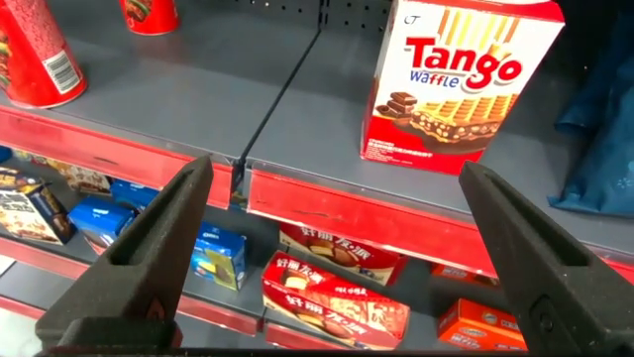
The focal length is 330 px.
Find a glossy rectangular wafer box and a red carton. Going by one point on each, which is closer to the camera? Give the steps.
Glossy rectangular wafer box: at (340, 307), depth ≈ 51.1 cm
Red carton: at (377, 264), depth ≈ 61.2 cm
Compare the depths: 51.1 < 61.2
Answer: glossy rectangular wafer box
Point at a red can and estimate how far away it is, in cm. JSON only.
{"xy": [151, 15], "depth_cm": 42.4}
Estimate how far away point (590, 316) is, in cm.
6.5
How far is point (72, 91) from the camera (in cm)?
32.6
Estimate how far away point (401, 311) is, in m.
0.51
